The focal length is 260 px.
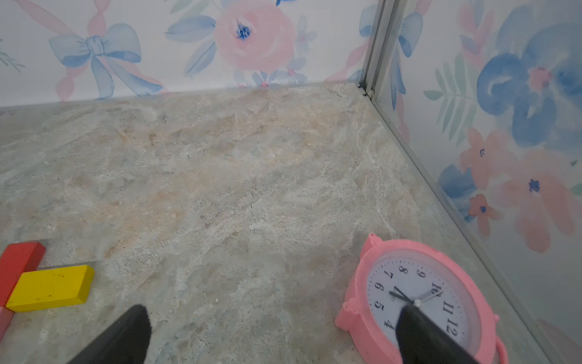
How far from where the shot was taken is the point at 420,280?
249 millimetres

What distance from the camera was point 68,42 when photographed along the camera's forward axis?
1.338ft

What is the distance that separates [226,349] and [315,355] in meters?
0.078

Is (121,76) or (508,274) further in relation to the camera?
(121,76)

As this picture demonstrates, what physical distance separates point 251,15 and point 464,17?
0.311 metres

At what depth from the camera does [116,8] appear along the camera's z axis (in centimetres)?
39.1

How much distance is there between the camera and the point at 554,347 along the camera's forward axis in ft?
0.901

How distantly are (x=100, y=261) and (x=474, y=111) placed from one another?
465 millimetres

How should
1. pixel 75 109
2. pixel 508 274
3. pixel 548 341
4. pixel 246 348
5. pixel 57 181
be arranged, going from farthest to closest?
pixel 75 109 → pixel 57 181 → pixel 508 274 → pixel 548 341 → pixel 246 348

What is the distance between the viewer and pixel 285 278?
11.01 inches

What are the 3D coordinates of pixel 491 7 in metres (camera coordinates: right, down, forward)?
(0.221, -0.181, 0.298)

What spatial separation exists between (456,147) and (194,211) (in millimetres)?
357

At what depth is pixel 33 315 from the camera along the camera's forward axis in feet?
0.780

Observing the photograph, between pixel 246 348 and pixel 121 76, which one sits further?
pixel 121 76

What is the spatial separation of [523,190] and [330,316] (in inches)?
9.21

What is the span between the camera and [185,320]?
0.246m

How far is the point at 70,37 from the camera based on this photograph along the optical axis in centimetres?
40.4

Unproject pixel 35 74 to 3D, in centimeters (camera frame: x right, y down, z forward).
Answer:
(-45.2, -17.6, 43.0)

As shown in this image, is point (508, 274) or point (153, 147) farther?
point (153, 147)

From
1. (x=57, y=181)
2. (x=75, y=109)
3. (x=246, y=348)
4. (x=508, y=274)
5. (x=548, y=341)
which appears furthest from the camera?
(x=75, y=109)

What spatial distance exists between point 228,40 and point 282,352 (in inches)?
17.56

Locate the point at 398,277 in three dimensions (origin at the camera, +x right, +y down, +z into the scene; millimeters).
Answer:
(96, 80, 249)

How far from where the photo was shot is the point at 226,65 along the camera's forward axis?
1.586ft
